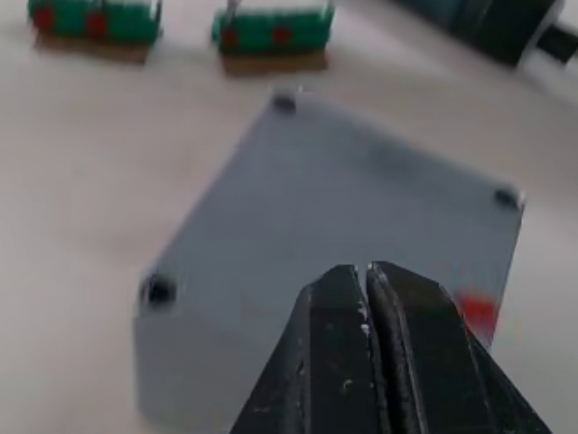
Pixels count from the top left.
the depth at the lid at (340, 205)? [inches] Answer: roughly 6.5 inches
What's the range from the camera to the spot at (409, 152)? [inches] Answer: roughly 7.1 inches
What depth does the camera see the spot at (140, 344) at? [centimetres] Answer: roughly 14.8 centimetres
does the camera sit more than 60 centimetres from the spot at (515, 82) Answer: no
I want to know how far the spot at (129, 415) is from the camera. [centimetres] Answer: roughly 18.1 centimetres
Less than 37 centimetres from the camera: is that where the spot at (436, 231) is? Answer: yes
